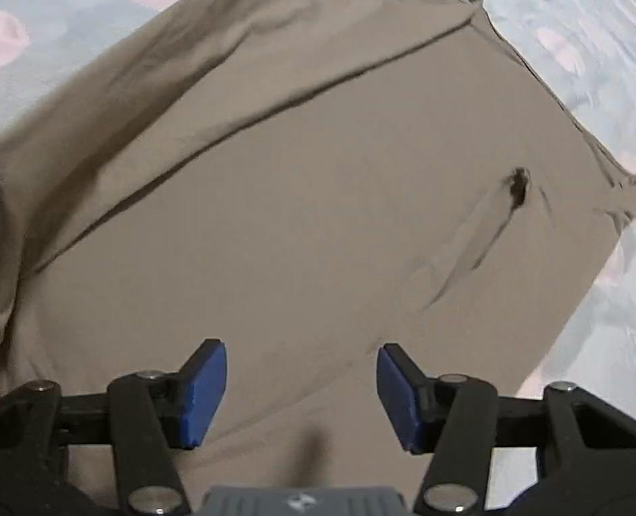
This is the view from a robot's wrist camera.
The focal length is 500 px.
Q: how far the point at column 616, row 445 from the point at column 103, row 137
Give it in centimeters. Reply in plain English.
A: Estimated: 22.7 cm.
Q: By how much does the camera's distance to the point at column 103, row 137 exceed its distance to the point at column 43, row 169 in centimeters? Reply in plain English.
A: 3.7 cm behind.
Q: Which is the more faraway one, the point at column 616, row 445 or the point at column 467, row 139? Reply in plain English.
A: It's the point at column 467, row 139.
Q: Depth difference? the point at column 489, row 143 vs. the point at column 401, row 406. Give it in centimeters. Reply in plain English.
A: My estimate is 24.5 cm.
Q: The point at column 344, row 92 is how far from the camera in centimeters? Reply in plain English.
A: It's about 32.3 cm away.
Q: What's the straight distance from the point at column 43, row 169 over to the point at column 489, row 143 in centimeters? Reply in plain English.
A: The distance is about 29.8 cm.
